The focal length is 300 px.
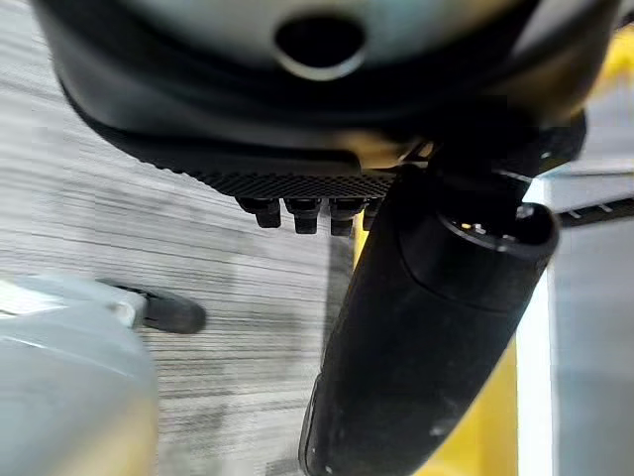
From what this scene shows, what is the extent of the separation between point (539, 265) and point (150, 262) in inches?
23.69

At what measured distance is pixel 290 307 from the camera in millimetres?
675

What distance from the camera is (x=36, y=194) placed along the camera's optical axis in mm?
476

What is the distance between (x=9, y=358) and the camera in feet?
0.555

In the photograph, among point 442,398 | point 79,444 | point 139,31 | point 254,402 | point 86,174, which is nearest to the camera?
point 139,31

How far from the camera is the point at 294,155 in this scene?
0.217 feet

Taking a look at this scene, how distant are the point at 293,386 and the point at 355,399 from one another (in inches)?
24.91

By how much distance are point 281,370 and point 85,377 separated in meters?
0.508

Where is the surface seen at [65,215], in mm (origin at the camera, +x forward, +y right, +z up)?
(492, -433, 56)

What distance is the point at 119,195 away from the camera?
0.526 meters

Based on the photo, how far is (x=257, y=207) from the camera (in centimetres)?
14.3

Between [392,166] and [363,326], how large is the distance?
48 millimetres

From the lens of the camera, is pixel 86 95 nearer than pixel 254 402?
Yes

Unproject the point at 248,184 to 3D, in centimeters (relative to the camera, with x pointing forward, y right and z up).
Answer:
(9.0, -2.5, 2.0)

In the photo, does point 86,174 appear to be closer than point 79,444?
No

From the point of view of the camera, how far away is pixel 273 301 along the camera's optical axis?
655mm

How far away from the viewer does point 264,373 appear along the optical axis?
2.085ft

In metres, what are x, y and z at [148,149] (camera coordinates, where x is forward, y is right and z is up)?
(0.064, -0.038, 0.021)

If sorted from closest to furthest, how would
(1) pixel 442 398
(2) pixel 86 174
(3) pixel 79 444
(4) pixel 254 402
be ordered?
(1) pixel 442 398, (3) pixel 79 444, (2) pixel 86 174, (4) pixel 254 402

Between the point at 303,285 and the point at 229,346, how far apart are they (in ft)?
0.661

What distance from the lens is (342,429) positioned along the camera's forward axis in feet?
0.322

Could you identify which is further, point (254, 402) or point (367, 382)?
point (254, 402)

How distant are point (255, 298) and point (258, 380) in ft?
0.554
